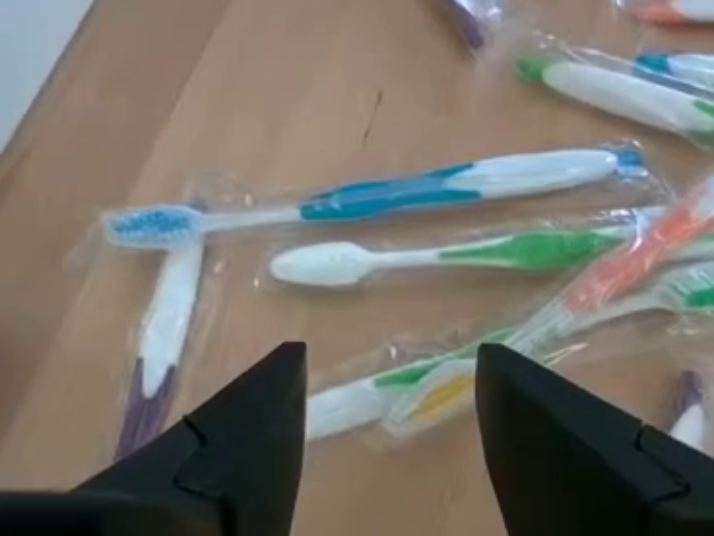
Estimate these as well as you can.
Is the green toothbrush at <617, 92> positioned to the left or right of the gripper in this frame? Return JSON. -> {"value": "right"}
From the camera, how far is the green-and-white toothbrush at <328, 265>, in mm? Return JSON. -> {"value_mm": 203}
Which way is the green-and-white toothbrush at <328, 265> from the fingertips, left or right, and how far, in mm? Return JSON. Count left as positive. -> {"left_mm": 11}
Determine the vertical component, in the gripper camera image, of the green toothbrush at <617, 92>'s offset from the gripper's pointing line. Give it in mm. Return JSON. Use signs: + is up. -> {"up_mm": 36}
